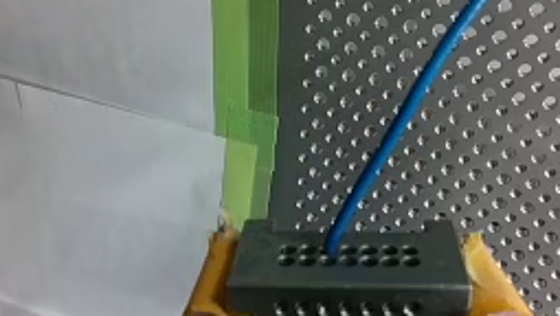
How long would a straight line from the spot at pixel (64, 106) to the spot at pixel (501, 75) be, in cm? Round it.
~35 centimetres

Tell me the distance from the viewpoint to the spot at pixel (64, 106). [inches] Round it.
~22 inches

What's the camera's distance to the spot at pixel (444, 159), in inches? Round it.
~19 inches

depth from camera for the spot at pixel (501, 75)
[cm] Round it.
~44 centimetres

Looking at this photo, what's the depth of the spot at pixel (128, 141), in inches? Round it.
~22 inches

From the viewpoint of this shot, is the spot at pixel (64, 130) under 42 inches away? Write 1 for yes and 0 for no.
1

